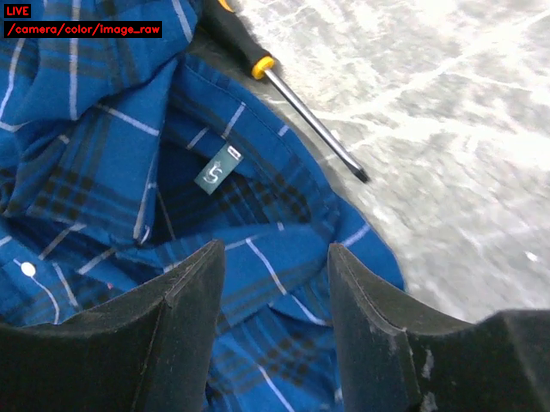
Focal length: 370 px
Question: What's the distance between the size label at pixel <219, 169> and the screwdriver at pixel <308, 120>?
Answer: 2.7 inches.

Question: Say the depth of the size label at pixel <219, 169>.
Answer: 10.1 inches.

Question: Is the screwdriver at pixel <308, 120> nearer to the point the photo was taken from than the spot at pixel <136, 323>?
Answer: No.

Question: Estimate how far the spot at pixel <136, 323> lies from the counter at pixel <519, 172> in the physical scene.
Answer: 9.0 inches.

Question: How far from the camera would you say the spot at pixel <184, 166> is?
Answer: 11.0 inches.

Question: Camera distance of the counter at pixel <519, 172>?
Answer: 8.5 inches.

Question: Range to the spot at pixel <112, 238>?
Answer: 9.6 inches.

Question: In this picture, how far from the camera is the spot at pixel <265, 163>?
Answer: 9.6 inches.

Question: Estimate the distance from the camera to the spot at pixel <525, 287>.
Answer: 8.8 inches.

